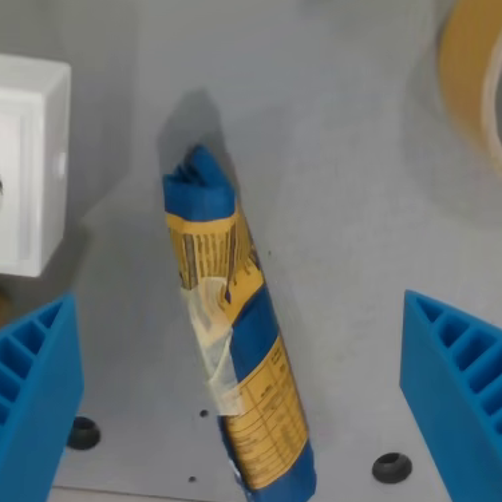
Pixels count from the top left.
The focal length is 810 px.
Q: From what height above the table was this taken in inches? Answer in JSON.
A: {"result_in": 11.4}
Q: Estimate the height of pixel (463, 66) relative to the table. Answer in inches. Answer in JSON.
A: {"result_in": 1.0}
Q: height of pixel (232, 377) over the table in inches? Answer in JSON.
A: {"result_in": 1.4}
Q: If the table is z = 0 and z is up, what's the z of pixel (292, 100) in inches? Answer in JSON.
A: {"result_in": 0.0}
